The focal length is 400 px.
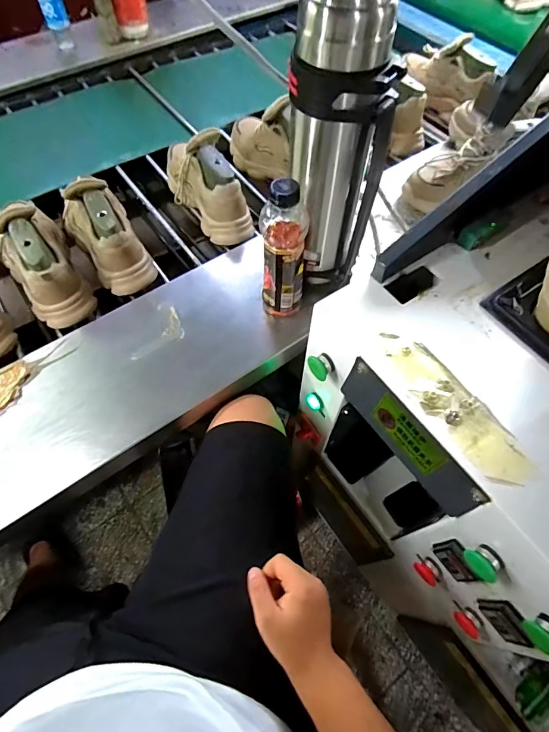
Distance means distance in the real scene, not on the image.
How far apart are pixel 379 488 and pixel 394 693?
634 millimetres

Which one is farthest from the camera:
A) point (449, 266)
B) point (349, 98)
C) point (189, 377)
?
point (189, 377)

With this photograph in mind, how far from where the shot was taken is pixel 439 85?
3.280ft

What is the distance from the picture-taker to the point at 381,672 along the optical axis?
1.02 m

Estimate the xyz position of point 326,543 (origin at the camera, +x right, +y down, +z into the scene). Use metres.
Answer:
(0.151, 0.514, 1.155)

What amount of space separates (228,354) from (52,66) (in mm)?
1041

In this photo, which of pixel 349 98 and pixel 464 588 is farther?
pixel 464 588

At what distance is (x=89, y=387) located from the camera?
0.62 metres

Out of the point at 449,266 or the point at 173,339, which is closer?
the point at 449,266

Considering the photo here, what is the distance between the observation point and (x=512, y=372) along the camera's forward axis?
475 millimetres

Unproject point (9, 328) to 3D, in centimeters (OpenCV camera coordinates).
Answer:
(-43.3, -6.1, 65.2)

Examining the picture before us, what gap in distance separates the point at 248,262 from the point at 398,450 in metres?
0.48

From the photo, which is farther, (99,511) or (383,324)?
(99,511)

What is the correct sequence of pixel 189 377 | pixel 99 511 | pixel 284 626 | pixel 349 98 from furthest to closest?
pixel 99 511
pixel 189 377
pixel 349 98
pixel 284 626

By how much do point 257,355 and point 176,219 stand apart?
0.85m

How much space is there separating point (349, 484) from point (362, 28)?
0.70m

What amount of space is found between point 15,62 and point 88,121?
0.24 meters

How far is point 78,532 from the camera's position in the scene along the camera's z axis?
115.0 centimetres

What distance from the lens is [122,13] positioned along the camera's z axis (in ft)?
3.54

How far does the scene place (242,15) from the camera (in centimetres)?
122.9

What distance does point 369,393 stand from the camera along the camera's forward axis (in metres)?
0.51

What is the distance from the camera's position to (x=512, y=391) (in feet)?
1.53

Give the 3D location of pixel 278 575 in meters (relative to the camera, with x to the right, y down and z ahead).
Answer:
(0.005, 0.226, 0.430)
